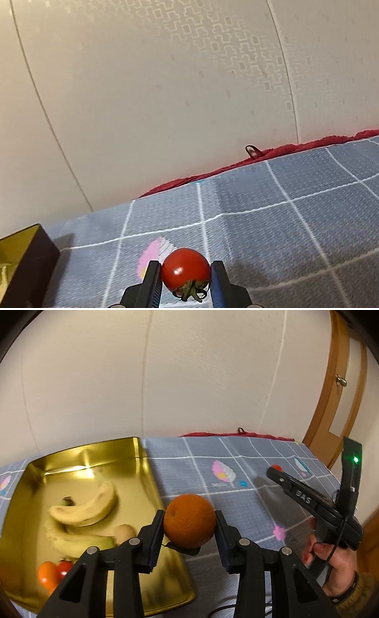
| the spot at (195,282) compared to the checked cloth seen at (338,243), nearer | spot at (195,282) |
| the red tomato seen at (186,269) distance from viewpoint (cm) | 10 |
| dist the red tomato seen at (186,269) to the checked cloth seen at (338,243) (cm) | 15 |
| d(the spot at (88,77), the spot at (195,282)) (cm) | 33 |
